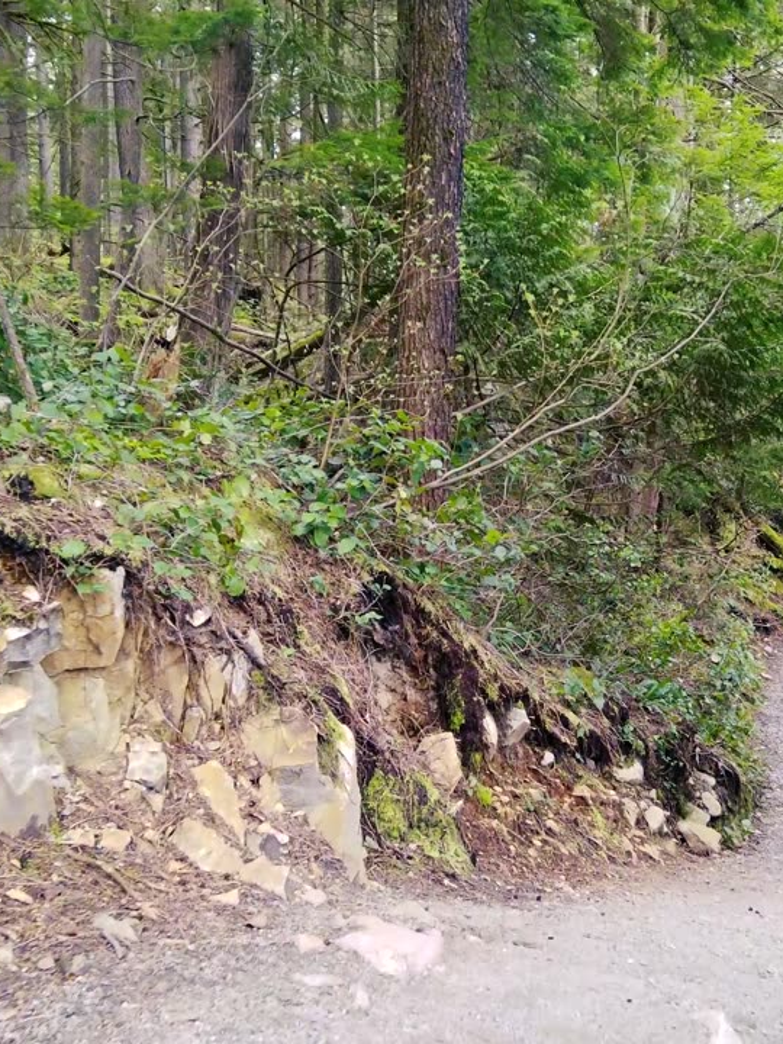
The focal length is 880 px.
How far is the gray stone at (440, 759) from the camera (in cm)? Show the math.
Endpoints: (426, 734), (452, 793)
Physical size ≈ 37.8 cm
Size in pixels = √((452 - 426)² + (793 - 734)²) = 64 px
Distance = focal length · physical size / size in pixels = 880 · 37.8 / 64 = 519.8 cm
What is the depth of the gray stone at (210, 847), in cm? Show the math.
Endpoints: (177, 825), (236, 874)
Physical size ≈ 32.0 cm
Size in pixels = √((236 - 177)² + (874 - 825)²) = 77 px
Distance = focal length · physical size / size in pixels = 880 · 32.0 / 77 = 365.7 cm
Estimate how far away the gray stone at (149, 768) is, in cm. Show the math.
Endpoints: (146, 738), (146, 789)
Physical size ≈ 21.6 cm
Size in pixels = 789 - 738 = 51 px
Distance = focal length · physical size / size in pixels = 880 · 21.6 / 51 = 372.7 cm
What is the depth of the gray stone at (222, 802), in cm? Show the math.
Endpoints: (196, 765), (245, 839)
Physical size ≈ 39.1 cm
Size in pixels = √((245 - 196)² + (839 - 765)²) = 89 px
Distance = focal length · physical size / size in pixels = 880 · 39.1 / 89 = 386.6 cm
